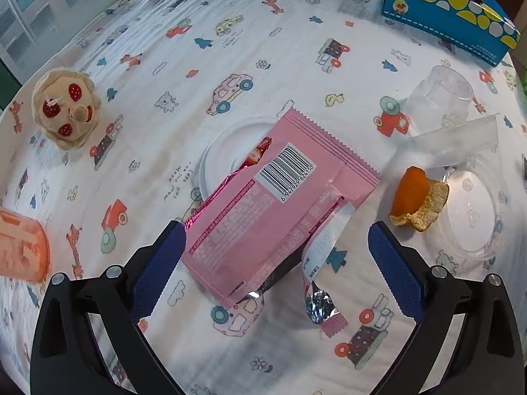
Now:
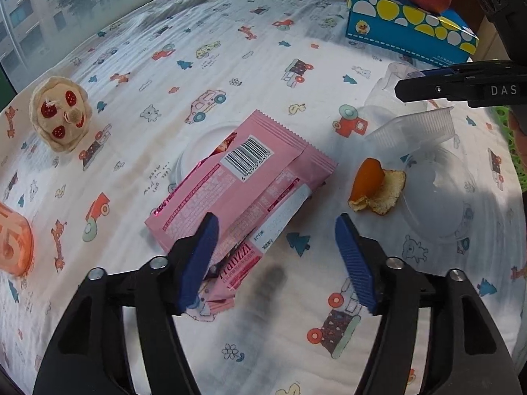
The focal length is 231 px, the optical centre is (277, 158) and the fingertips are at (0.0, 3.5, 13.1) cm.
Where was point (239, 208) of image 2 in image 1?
[278, 232]
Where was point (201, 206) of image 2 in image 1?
[234, 231]
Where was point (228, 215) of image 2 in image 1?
[266, 241]
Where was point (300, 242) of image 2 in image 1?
[336, 257]
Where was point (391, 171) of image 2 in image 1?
[434, 182]
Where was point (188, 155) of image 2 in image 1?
[213, 157]
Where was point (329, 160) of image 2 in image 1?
[374, 172]
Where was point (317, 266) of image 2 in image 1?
[352, 282]
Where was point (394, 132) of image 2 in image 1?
[440, 142]
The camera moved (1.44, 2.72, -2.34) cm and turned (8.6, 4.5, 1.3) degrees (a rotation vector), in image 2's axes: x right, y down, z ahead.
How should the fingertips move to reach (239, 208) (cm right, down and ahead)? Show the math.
Same point in image 1: (278, 232)
Lens distortion: small
Corrected for the turn = (278, 232) rotated by (-8.6, -4.5, -1.3) degrees = (261, 273)
Shift in y = 273 - 208 = 65 px
Pixels from centre = 273 - 158 = 115 px
Depth = (focal length · move down - pixels from centre · move ahead) / shift = (231 · 2.72 - 115 · (-2.34)) / 65 = (628.32 - (-269.1)) / 65 = 897.42 / 65 = 13.8 cm
Right of the camera = (x - centre x) · depth / focal length = (239 - 277) · 13.8 / 231 = -2.3 cm
Down from the camera = (y - centre y) · depth / focal length = (208 - 158) · 13.8 / 231 = 3.0 cm
Offset = (right, down, depth) - fingertips = (-2.3, 3.0, 13.8) - (0.0, 3.5, 13.1) = (-2.3, -0.5, 0.7) cm
Between the fingers? maybe
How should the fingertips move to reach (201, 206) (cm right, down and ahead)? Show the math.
Same point in image 1: (234, 231)
Lens distortion: small
Corrected for the turn = (234, 231) rotated by (-8.6, -4.5, -1.3) degrees = (214, 274)
Shift in y = 274 - 206 = 68 px
Pixels from centre = 274 - 158 = 116 px
Depth = (focal length · move down - pixels from centre · move ahead) / shift = (231 · 2.72 - 116 · (-2.34)) / 68 = (628.32 - (-271.44)) / 68 = 899.76 / 68 = 13.2 cm
Right of the camera ≈ -4.6 cm
Down from the camera ≈ 2.9 cm
Offset = (right, down, depth) - fingertips = (-4.6, 2.9, 13.2) - (0.0, 3.5, 13.1) = (-4.6, -0.6, 0.1) cm
Between the fingers? maybe
